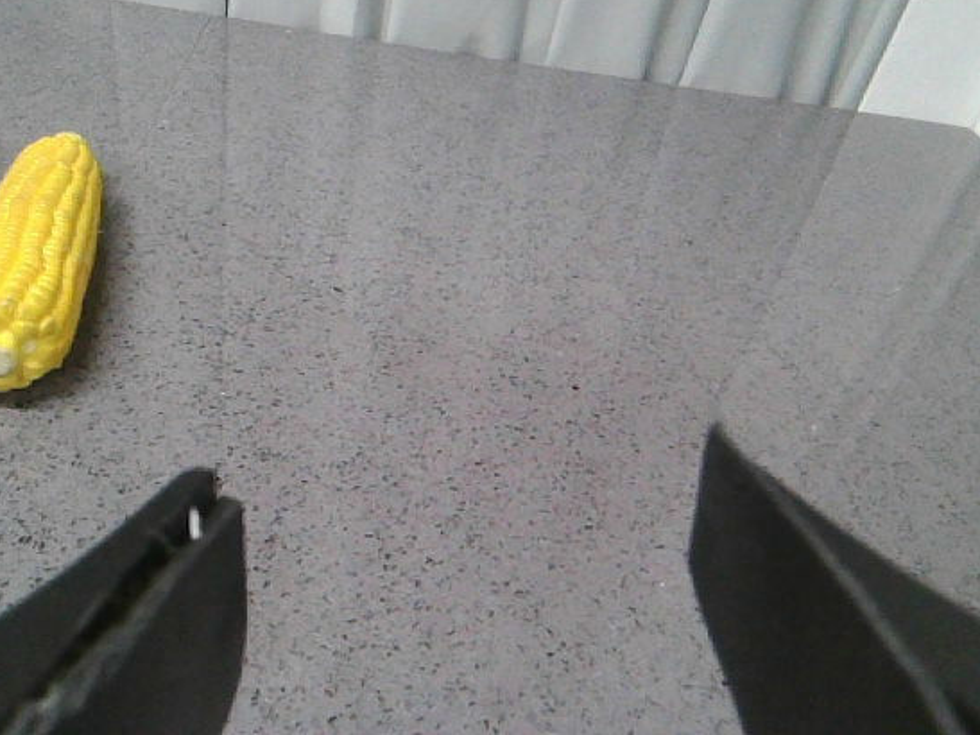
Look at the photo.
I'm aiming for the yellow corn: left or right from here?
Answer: Left
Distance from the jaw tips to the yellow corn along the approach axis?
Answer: 20.0 cm
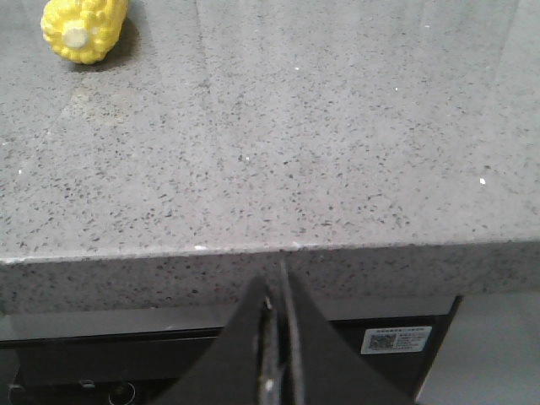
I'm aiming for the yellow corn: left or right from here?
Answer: Left
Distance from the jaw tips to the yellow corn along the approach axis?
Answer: 19.8 cm
